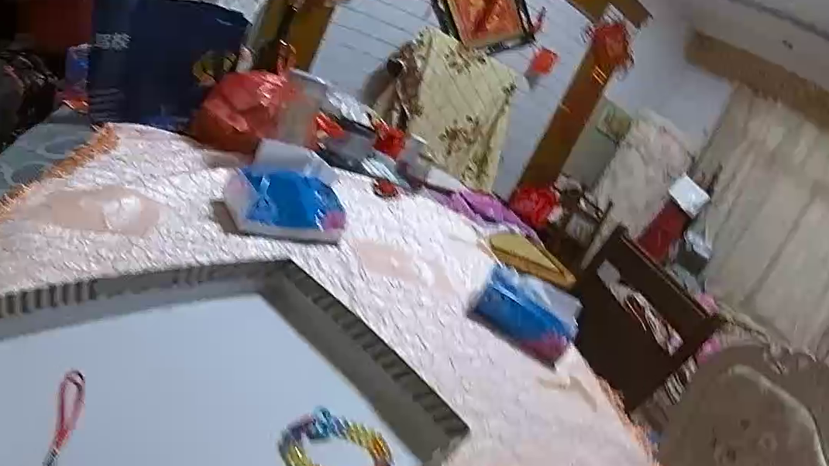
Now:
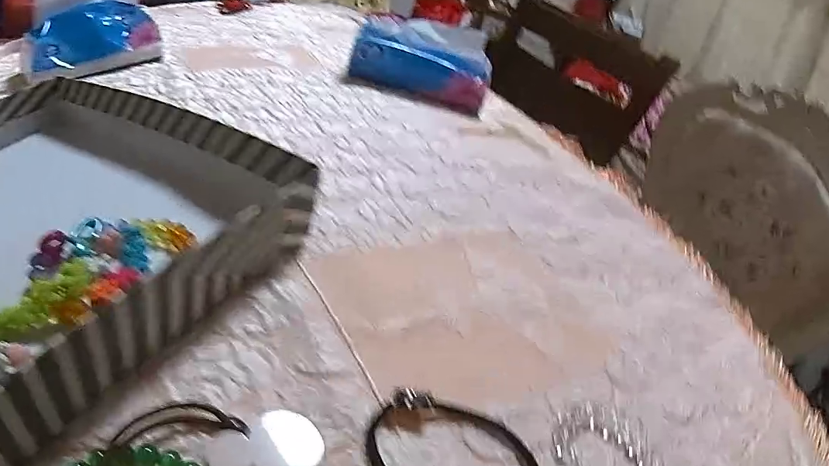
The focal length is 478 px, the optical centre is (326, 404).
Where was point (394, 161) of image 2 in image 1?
[496, 407]
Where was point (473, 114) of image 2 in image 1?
[552, 366]
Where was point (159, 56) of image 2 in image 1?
[337, 240]
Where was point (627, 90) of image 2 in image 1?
[677, 339]
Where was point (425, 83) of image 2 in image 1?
[525, 332]
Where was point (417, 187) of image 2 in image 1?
[507, 434]
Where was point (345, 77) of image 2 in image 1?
[470, 312]
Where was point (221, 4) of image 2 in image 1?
[376, 183]
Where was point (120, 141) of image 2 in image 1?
[330, 339]
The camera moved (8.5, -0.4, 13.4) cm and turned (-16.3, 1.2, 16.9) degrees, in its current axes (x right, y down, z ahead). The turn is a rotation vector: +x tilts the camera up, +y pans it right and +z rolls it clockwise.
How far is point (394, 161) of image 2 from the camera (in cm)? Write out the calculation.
In image 1: (496, 407)
Lens distortion: too large to triangulate
Depth by eye ~ 28.1 cm
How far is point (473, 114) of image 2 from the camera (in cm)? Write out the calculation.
In image 1: (552, 366)
Lens distortion: too large to triangulate
Depth by eye ~ 38.2 cm
